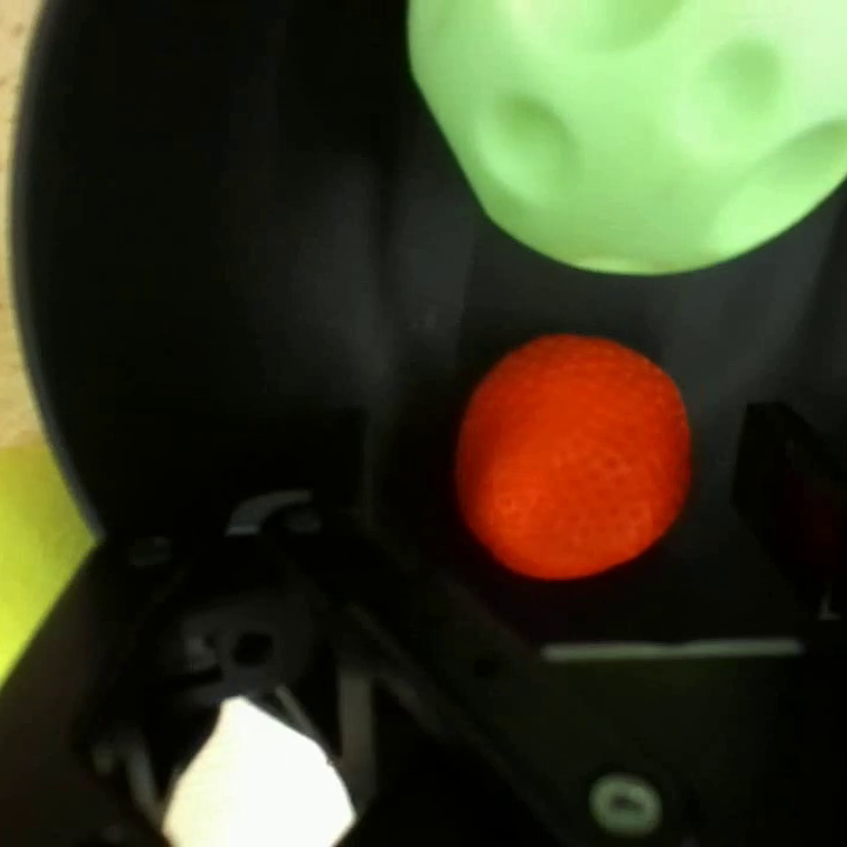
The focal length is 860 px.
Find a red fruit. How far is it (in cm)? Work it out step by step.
Position in the image: (575, 455)
Edges: (572, 334), (572, 579)
Size in the image = 579 − 334 = 245 px
Physical size ≈ 4.3 cm
Distance from the camera = focal length × physical size ÷ size in the image = 860 × 4.3 ÷ 245 = 15.1 cm
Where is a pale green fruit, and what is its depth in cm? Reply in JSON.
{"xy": [660, 129], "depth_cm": 9.5}
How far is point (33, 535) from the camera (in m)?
0.142
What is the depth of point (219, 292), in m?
0.135
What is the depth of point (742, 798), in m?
0.074
